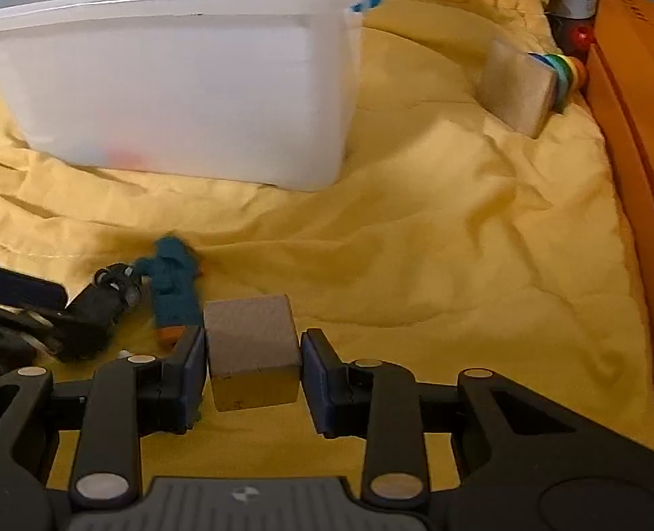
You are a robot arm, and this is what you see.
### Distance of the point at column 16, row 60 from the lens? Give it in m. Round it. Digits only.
0.26

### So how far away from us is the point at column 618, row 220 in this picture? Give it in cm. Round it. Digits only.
27

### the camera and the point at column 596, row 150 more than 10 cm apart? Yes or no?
Yes.

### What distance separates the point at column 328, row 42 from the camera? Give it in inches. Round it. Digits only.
9

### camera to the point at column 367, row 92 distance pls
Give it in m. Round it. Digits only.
0.38

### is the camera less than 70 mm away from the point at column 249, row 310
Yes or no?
No.

